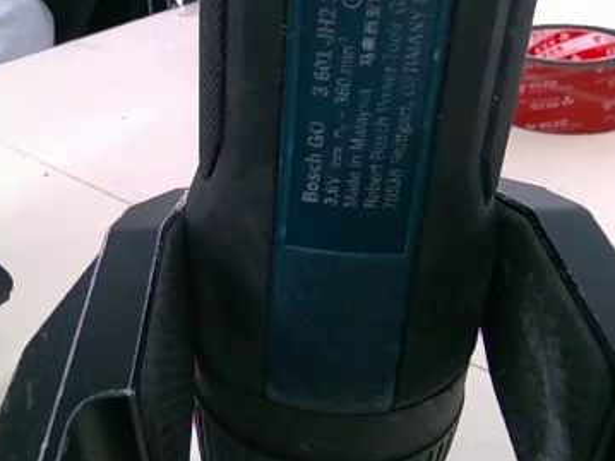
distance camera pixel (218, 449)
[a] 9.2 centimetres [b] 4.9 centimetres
[a] 9.2 centimetres
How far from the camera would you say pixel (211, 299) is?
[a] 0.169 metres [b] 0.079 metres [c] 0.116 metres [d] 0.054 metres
[b] 0.079 metres
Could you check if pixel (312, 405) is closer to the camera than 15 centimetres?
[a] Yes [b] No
[a] Yes
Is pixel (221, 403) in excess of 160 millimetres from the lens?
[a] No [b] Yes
[a] No
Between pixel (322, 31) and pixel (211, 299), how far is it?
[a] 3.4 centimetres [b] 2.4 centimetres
[a] 3.4 centimetres
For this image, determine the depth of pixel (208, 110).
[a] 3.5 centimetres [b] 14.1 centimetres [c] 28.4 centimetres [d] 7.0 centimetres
[d] 7.0 centimetres
